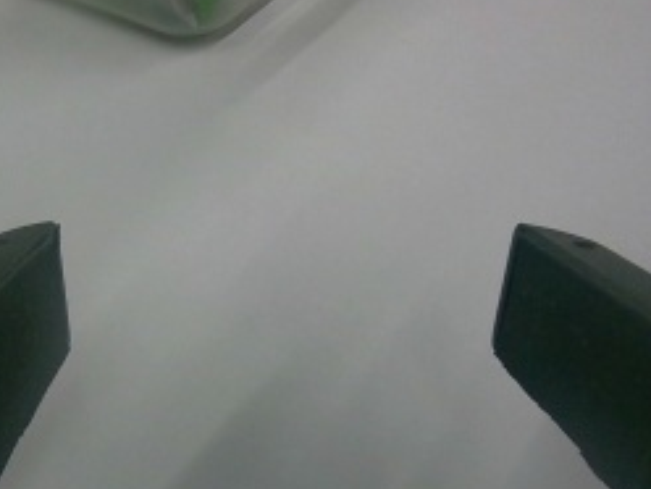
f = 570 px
[INFO] the spot at pixel (597, 385) vs the spot at pixel (59, 198) nearer camera: The spot at pixel (597, 385).
[INFO] estimated depth of the spot at pixel (350, 40): 22.3 cm.
[INFO] the spot at pixel (350, 166) depth: 17.9 cm.
[INFO] range offset the spot at pixel (311, 122) behind the spot at pixel (292, 477): 7.4 cm.
[INFO] distance between the spot at pixel (597, 385) and the spot at pixel (350, 40): 17.1 cm.
